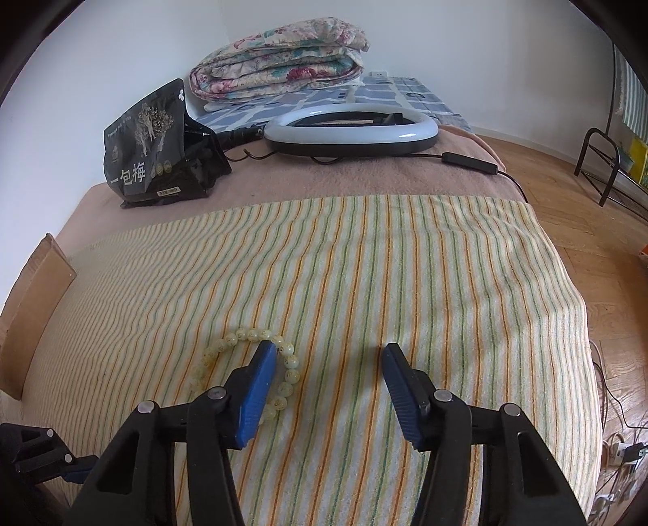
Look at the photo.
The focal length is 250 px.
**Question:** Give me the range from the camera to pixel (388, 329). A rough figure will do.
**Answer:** 0.13 m

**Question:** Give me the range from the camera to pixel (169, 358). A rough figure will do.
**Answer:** 0.13 m

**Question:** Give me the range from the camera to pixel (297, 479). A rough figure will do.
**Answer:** 0.09 m

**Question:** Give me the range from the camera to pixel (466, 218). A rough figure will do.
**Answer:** 0.17 m

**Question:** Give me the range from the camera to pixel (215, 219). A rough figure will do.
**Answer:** 0.22 m

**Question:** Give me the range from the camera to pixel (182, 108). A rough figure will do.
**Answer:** 0.19 m

